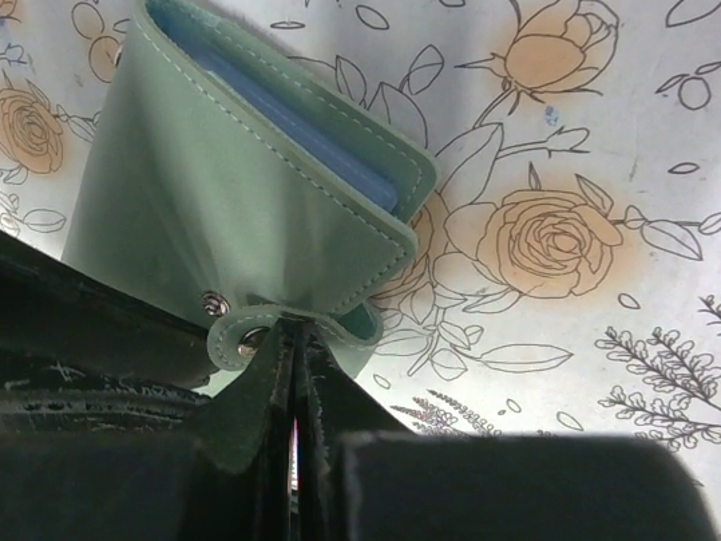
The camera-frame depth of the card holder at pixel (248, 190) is 0.13 m.
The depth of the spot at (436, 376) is 0.15 m.
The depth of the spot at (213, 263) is 0.14 m.
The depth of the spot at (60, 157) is 0.16 m.
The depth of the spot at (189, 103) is 0.12 m.
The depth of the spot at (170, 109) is 0.12 m.
